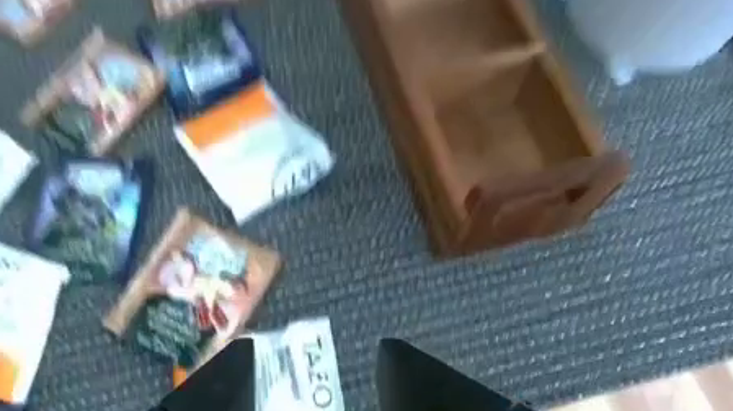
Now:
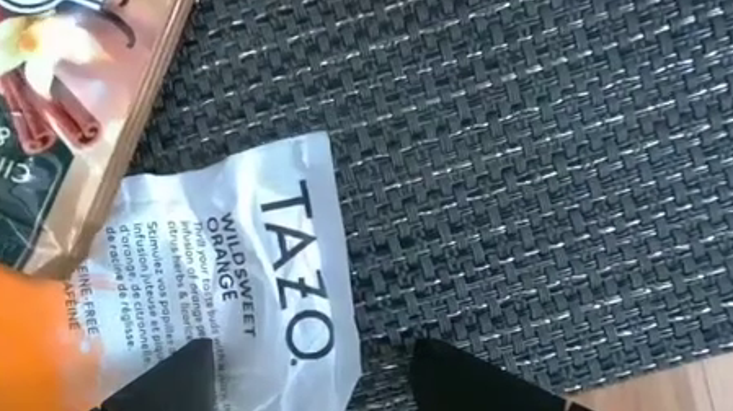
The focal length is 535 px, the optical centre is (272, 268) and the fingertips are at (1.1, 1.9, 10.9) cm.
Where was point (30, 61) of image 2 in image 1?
[207, 292]
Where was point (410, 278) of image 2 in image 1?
[365, 384]
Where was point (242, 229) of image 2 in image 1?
[292, 352]
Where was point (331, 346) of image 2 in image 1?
[331, 402]
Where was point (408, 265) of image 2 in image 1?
[365, 378]
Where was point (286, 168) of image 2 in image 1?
[311, 329]
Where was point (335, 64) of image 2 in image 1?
[335, 295]
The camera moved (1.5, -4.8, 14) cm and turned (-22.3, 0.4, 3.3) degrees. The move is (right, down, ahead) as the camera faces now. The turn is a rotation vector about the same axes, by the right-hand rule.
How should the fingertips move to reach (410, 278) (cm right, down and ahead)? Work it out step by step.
Same point in image 1: (365, 384)
Lens distortion: small
Without the rotation = (365, 384) rotated by (22.3, -0.4, -3.3) degrees = (361, 168)
Disparity in y = 168 - 278 = -110 px
Pixels from centre = 168 - 268 = -100 px
Depth = (focal length * move down - pixels from centre * move ahead) / disparity = (535 * (-4.8) - (-100) * 14) / (-110) = (-2568 - (-1400)) / (-110) = -1168 / (-110) = 10.6 cm
Right of the camera = (x - centre x) * depth / focal length = (410 - 272) * 10.6 / 535 = 2.7 cm
Down from the camera = (y - centre y) * depth / focal length = (278 - 268) * 10.6 / 535 = 0.2 cm
Offset = (right, down, depth) - fingertips = (2.7, 0.2, 10.6) - (1.1, 1.9, 10.9) = (1.6, -1.7, -0.3) cm
Would the fingertips close on that exact spot? maybe
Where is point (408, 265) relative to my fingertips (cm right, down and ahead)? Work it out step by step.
Same point in image 1: (365, 378)
Lens distortion: small
Without the rotation = (365, 378) rotated by (22.3, -0.4, -3.3) degrees = (361, 162)
Disparity in y = 162 - 265 = -103 px
Pixels from centre = 162 - 268 = -106 px
Depth = (focal length * move down - pixels from centre * move ahead) / disparity = (535 * (-4.8) - (-106) * 14) / (-103) = (-2568 - (-1484)) / (-103) = -1084 / (-103) = 10.5 cm
Right of the camera = (x - centre x) * depth / focal length = (408 - 272) * 10.5 / 535 = 2.7 cm
Down from the camera = (y - centre y) * depth / focal length = (265 - 268) * 10.5 / 535 = -0.1 cm
Offset = (right, down, depth) - fingertips = (2.7, -0.1, 10.5) - (1.1, 1.9, 10.9) = (1.6, -2.0, -0.4) cm
Would the fingertips close on that exact spot? no
